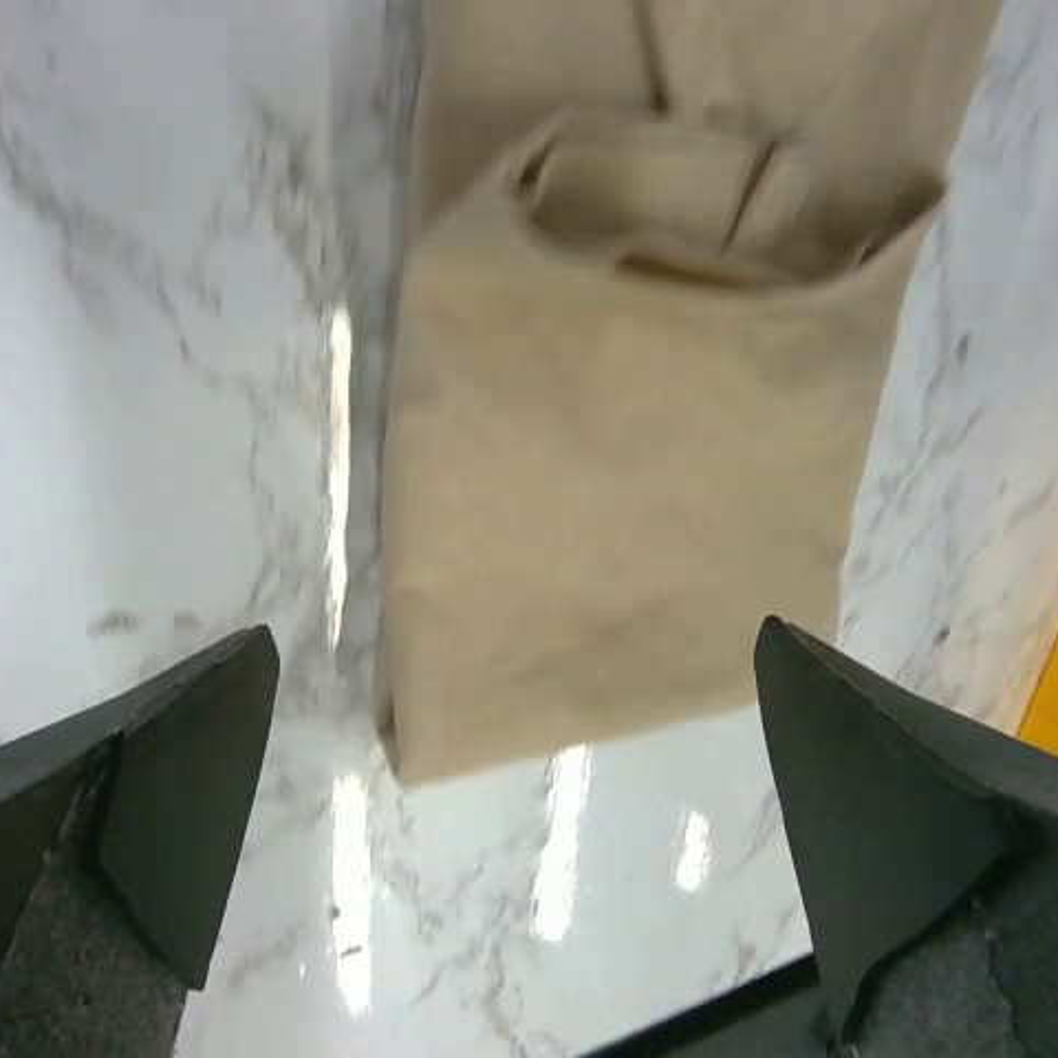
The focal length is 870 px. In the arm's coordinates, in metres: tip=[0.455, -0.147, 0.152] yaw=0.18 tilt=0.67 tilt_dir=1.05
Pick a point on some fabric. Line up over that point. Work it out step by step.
Fabric: pixel (653, 287)
Going straight down, the gripper lands at: (312, 443)
Error right in the image ≈ 0.101 m
Error up in the image ≈ 0.044 m
Image right, in the arm's axes = (cos(yaw), sin(yaw)) = (cos(0.18), sin(0.18)) = (0.984, 0.179)
Image up, in the arm's axes = (-sin(yaw), cos(yaw)) = (-0.179, 0.984)
Move = error right × image right + error up × image up = 0.101 × (0.984, 0.179) + 0.044 × (-0.179, 0.984) = (0.092, 0.061) m
Target = tip + move = (0.455, -0.147) + (0.092, 0.061) = (0.547, -0.086) m
Length of the move = √(0.092² + 0.061²) = 0.110 m
Lined up before the move (within 0.02 m)? 0.110 ≥ 0.02, so no
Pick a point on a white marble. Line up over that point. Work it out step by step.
White marble: pixel (100, 230)
Going straight down, the gripper lands at: (312, 443)
Error right in the image ≈ -0.049 m
Error up in the image ≈ 0.063 m
Image right, in the arm's axes = (cos(yaw), sin(yaw)) = (cos(0.18), sin(0.18)) = (0.984, 0.179)
Image up, in the arm's axes = (-sin(yaw), cos(yaw)) = (-0.179, 0.984)
Move = error right × image right + error up × image up = -0.049 × (0.984, 0.179) + 0.063 × (-0.179, 0.984) = (-0.059, 0.053) m
Target = tip + move = (0.455, -0.147) + (-0.059, 0.053) = (0.396, -0.094) m
Length of the move = √((-0.059)² + 0.053²) = 0.079 m
Lined up before the move (within 0.02 m)? 0.079 ≥ 0.02, so no
